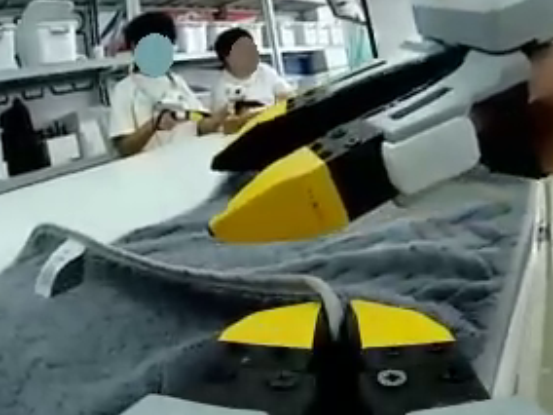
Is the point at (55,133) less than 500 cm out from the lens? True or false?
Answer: true
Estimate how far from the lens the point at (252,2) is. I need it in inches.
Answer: 140.2
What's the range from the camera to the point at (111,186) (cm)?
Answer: 73.5
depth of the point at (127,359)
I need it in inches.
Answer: 6.9
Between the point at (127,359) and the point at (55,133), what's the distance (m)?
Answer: 2.945
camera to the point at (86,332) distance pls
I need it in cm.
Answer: 20.2
